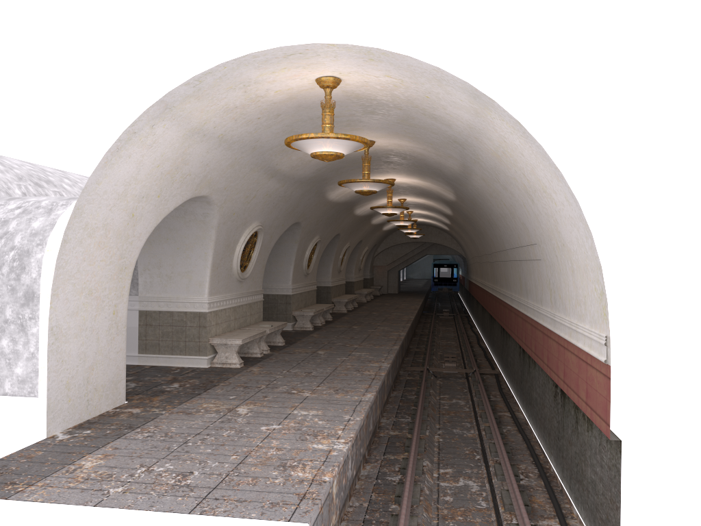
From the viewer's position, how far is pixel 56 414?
6514 mm

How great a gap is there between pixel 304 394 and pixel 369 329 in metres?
8.40

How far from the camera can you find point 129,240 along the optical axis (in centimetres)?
767

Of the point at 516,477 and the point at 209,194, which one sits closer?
the point at 516,477

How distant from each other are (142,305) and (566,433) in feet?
23.9

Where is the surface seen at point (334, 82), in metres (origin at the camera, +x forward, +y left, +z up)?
(7.01, 0.19, 2.08)

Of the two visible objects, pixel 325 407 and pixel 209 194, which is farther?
pixel 209 194

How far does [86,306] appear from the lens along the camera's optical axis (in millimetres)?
7010

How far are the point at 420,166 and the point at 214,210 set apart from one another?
4.78 metres

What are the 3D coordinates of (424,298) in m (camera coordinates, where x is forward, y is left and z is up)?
(32.43, -3.93, -1.88)

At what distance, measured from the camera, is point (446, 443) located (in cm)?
1019

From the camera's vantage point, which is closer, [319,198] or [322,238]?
[319,198]

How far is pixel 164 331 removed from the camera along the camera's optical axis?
1076 centimetres

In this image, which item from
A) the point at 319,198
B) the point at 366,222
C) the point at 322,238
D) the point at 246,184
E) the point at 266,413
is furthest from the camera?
the point at 366,222

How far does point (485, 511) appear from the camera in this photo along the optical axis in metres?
7.40

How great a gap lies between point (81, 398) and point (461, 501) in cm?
480

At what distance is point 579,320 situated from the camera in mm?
6742

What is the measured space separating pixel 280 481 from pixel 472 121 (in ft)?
14.4

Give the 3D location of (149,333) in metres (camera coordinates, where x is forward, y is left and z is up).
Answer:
(10.80, 3.57, -1.25)

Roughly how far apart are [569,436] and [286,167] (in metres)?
6.40

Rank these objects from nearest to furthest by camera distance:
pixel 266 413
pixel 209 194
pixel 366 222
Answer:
pixel 266 413
pixel 209 194
pixel 366 222

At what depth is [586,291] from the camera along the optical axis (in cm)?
630

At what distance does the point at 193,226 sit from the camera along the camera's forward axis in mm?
10276
